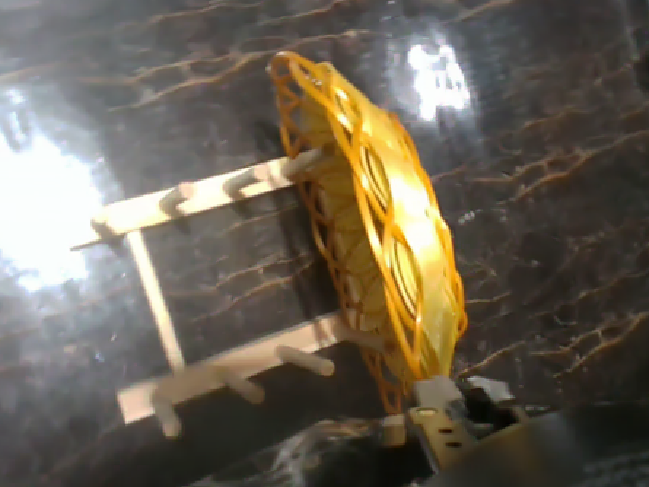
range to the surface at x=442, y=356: 28.9 cm
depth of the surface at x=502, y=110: 53.6 cm
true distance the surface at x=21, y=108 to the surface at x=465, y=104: 32.0 cm
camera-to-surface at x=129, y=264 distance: 43.4 cm
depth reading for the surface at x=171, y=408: 42.8 cm
